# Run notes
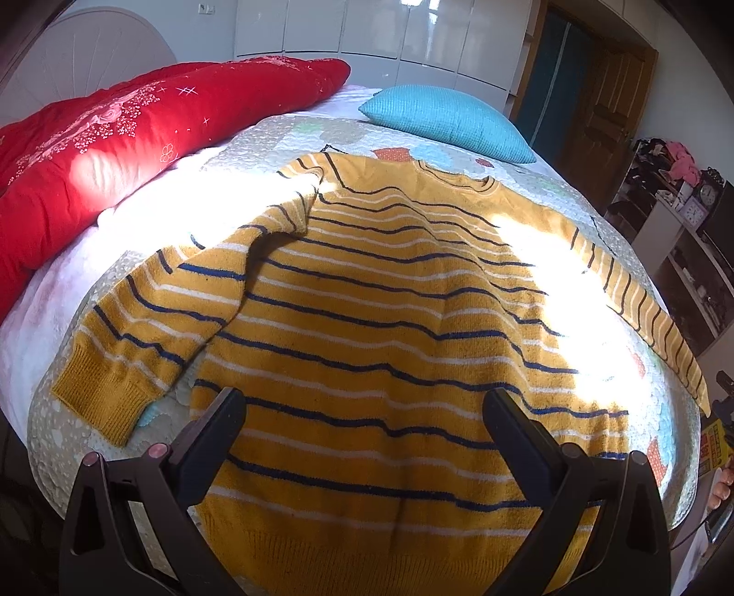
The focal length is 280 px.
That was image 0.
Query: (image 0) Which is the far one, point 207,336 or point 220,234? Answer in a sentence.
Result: When point 207,336 and point 220,234 are compared by camera distance, the farther is point 220,234.
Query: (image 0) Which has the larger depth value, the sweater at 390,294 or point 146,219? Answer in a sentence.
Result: Between the sweater at 390,294 and point 146,219, the one lying at greater depth is point 146,219.
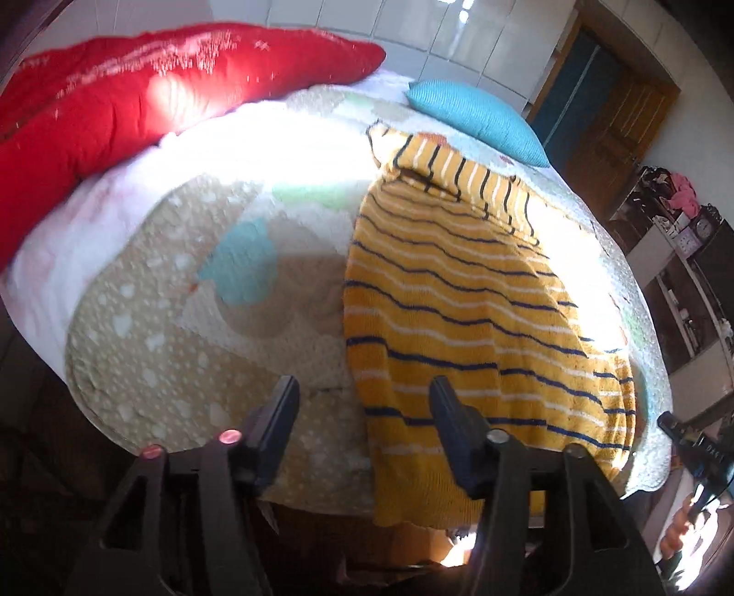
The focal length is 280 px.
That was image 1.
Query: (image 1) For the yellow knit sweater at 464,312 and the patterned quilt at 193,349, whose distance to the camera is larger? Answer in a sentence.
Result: Checking the yellow knit sweater at 464,312 against the patterned quilt at 193,349, the farther from the camera turns out to be the yellow knit sweater.
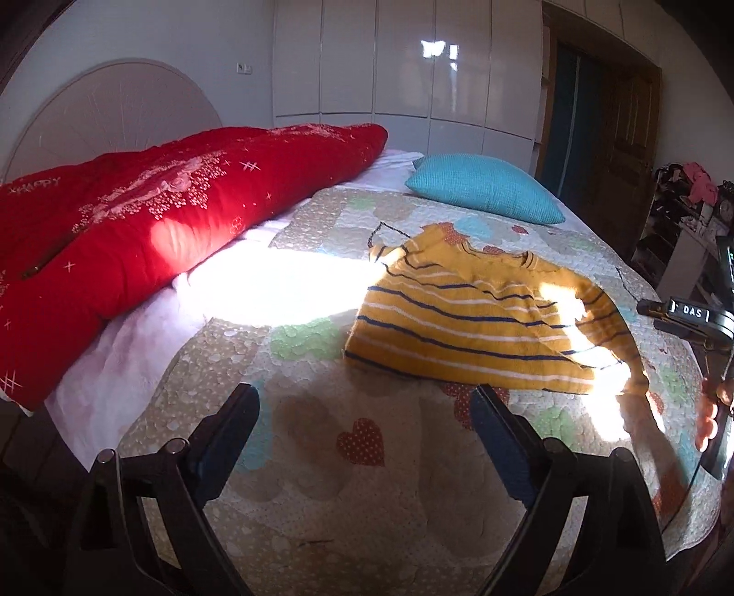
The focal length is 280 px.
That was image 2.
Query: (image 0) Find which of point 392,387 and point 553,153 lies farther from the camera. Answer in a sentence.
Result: Between point 392,387 and point 553,153, the more distant from the lens is point 553,153.
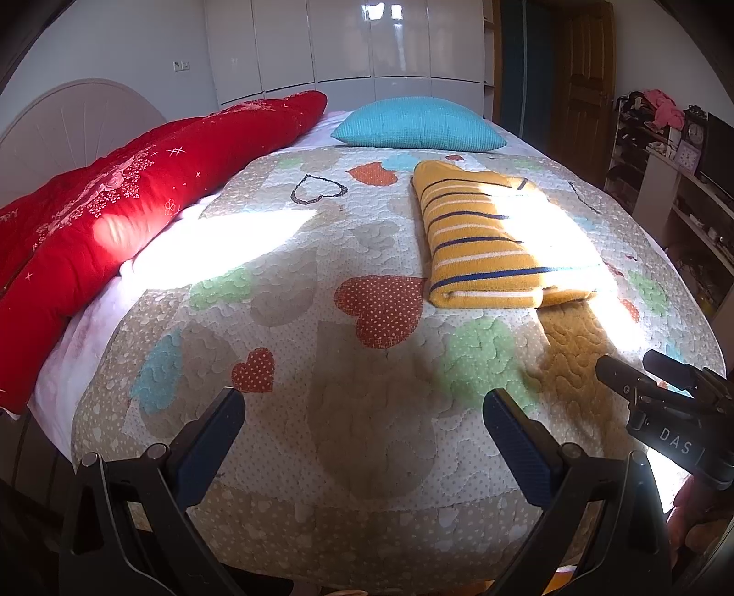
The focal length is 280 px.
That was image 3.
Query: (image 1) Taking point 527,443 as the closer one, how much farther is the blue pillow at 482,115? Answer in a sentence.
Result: Subtracting the depth of point 527,443 from that of the blue pillow at 482,115 gives 15.1 inches.
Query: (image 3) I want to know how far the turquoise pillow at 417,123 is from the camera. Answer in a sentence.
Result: In camera coordinates, the turquoise pillow at 417,123 has a depth of 22.4 inches.
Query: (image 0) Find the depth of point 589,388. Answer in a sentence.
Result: The distance between the lens and point 589,388 is 7.3 inches.
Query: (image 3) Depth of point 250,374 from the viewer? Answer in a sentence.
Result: Point 250,374 is at a depth of 8.4 inches.
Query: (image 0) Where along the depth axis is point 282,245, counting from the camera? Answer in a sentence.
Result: The camera is separated from point 282,245 by 10.1 inches.
